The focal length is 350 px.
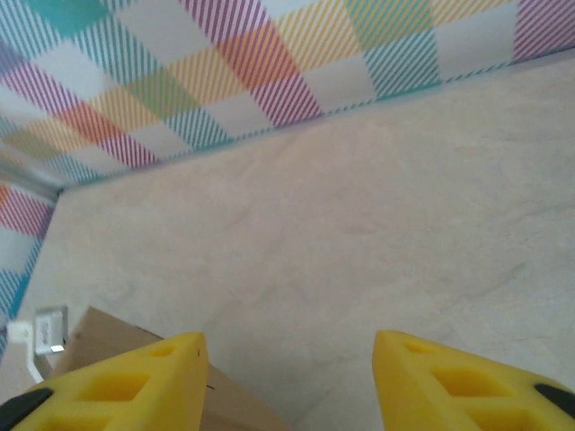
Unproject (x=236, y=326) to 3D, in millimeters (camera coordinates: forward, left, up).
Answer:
(470, 62, -146)

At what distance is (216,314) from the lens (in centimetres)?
49.2

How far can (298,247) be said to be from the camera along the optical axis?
18.75 inches

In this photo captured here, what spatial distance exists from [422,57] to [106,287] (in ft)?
2.020

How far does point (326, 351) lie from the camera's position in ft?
1.328

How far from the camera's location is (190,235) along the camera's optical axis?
1.887 ft

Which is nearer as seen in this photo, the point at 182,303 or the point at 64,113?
the point at 182,303

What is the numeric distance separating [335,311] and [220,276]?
0.183 m

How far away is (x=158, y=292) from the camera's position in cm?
55.7

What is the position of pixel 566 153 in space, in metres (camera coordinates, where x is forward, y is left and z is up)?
(0.375, -0.304, 0.068)

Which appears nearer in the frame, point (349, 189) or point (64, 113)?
point (349, 189)

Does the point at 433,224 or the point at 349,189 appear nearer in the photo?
the point at 433,224

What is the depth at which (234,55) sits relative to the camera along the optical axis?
0.475 m

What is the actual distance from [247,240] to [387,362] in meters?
0.444

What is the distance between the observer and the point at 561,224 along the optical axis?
35.1cm

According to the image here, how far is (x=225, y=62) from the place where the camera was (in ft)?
1.598

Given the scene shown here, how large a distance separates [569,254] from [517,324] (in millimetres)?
85

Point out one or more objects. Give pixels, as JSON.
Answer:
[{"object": "box", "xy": [112, 328]}]
